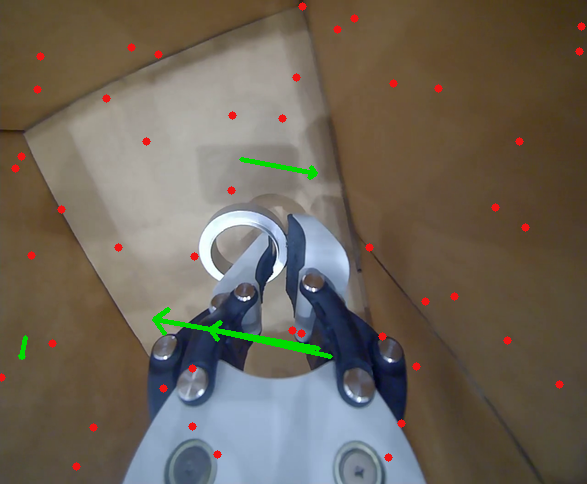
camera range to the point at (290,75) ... 5.0 inches
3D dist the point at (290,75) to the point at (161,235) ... 5.7 inches
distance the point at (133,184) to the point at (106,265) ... 3.2 inches
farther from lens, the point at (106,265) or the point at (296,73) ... The point at (106,265)
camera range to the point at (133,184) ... 6.2 inches
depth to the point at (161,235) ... 6.7 inches
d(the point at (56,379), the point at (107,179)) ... 5.9 inches
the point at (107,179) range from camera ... 6.2 inches
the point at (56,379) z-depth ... 5.6 inches
